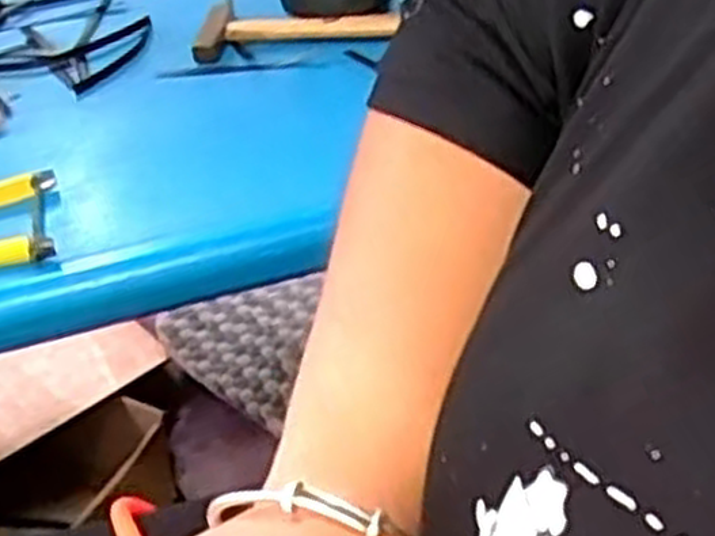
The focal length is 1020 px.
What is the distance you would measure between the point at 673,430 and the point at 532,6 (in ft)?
0.611

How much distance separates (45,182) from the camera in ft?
2.293

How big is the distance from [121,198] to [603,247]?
20.29 inches

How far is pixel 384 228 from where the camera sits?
0.358 m

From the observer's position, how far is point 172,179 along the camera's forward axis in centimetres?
70.1

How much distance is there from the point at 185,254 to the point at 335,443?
35.2cm

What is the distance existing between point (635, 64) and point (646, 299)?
0.238 feet

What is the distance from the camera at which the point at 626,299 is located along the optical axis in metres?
0.218

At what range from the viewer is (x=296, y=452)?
1.028 ft

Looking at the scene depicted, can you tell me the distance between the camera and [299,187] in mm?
667

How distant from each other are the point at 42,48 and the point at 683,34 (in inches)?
30.14

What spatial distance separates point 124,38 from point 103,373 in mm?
379

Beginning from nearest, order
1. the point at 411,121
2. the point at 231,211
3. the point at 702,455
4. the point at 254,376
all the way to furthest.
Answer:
the point at 702,455, the point at 411,121, the point at 231,211, the point at 254,376

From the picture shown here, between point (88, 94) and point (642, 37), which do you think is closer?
point (642, 37)

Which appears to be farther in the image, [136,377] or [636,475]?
[136,377]

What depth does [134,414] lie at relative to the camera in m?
1.101

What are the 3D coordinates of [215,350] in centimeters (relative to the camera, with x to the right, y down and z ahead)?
(-15.2, 8.7, 109.6)

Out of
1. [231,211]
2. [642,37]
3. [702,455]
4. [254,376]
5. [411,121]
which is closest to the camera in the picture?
[702,455]

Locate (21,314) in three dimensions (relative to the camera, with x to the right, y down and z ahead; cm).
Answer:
(-20.2, 2.7, 61.7)

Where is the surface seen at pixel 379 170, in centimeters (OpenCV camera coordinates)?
(0.8, -3.6, 37.5)

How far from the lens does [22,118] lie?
78.8 centimetres

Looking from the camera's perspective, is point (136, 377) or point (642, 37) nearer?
point (642, 37)

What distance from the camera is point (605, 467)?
0.205 m
